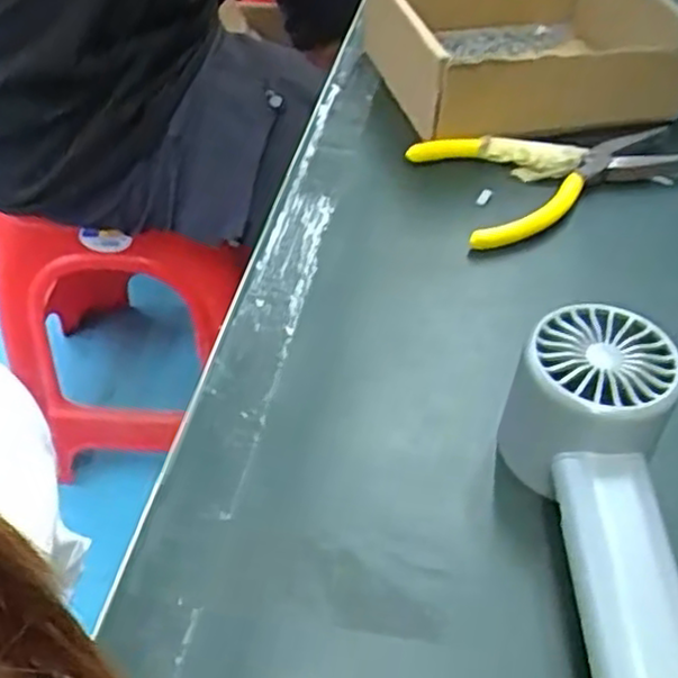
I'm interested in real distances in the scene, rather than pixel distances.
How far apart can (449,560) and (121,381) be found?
1.22 meters

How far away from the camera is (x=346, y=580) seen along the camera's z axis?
10.79 inches

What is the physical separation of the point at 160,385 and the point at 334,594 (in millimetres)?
1226

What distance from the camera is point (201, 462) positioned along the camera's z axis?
1.016 feet

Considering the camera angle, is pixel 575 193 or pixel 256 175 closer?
pixel 575 193

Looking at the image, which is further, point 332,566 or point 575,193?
point 575,193

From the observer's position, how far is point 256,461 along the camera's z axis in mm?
311

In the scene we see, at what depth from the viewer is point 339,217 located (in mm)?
433

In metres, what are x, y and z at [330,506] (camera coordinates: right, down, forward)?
(-0.003, 0.061, 0.293)

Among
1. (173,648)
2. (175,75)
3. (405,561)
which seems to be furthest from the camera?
(175,75)

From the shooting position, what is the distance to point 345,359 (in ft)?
1.17

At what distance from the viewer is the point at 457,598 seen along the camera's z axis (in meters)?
0.27

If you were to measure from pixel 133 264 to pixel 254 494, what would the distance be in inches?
28.97

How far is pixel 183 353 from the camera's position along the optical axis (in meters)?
1.48

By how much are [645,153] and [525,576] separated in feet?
0.94

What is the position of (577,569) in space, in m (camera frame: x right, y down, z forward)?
(0.079, 0.076, 0.264)

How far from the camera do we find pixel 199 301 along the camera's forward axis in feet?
3.31

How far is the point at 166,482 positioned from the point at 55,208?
2.068 feet

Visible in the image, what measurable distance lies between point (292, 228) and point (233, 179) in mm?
436

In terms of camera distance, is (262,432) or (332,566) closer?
(332,566)

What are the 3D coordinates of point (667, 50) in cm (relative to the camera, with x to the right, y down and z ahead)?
(18.6, -16.3, 46.5)

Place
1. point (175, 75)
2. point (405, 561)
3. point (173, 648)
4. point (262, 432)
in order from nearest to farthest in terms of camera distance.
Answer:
1. point (173, 648)
2. point (405, 561)
3. point (262, 432)
4. point (175, 75)

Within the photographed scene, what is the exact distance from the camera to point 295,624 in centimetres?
26.3
